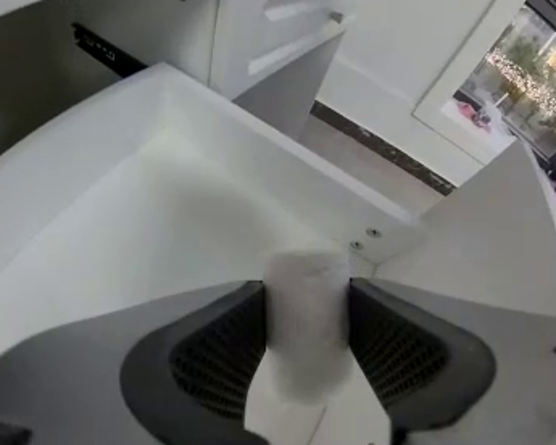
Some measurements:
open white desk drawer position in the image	(97, 229)
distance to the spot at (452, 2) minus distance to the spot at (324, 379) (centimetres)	33.5
